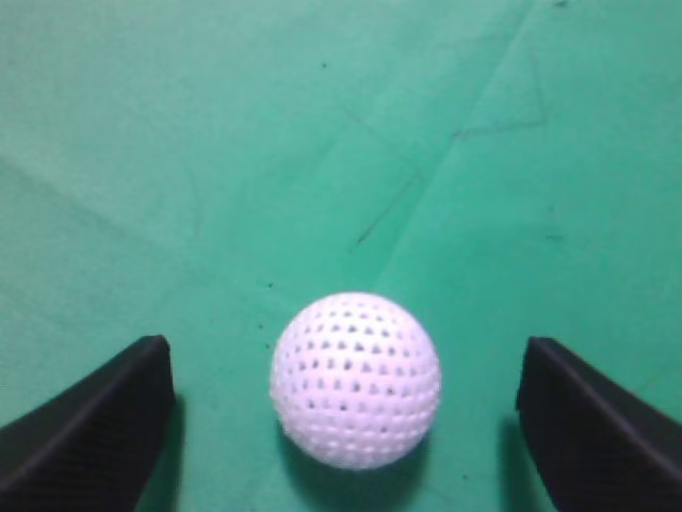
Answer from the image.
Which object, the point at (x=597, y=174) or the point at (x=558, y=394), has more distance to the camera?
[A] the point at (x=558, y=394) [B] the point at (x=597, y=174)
B
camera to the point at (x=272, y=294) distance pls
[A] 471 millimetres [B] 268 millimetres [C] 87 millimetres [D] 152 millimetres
D
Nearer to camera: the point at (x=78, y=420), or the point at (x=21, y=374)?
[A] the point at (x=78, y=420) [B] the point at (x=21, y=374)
A
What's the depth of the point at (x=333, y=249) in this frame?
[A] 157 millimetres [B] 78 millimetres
A
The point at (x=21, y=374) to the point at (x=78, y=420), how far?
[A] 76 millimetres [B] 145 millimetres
A
